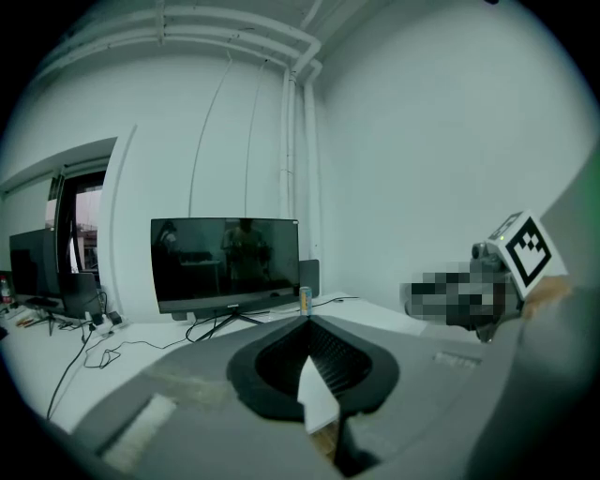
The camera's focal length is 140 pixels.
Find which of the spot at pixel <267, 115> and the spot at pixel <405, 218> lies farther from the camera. spot at pixel <267, 115>
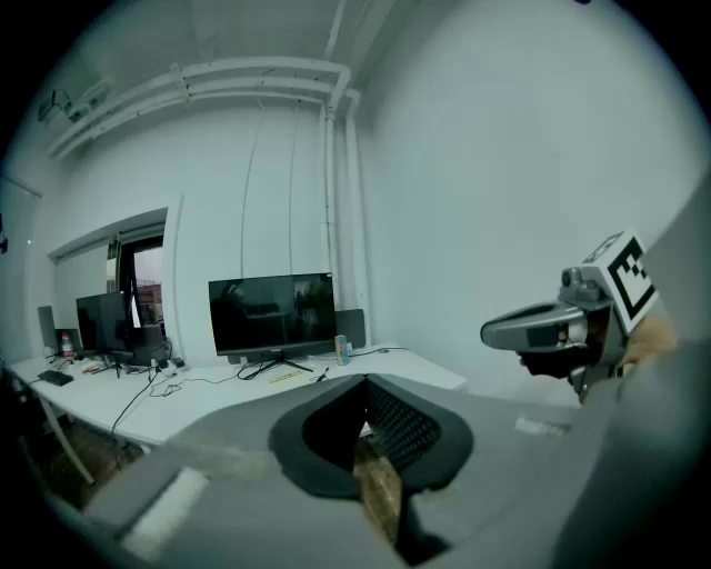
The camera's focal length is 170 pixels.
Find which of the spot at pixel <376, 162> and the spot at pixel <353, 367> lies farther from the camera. spot at pixel <376, 162>
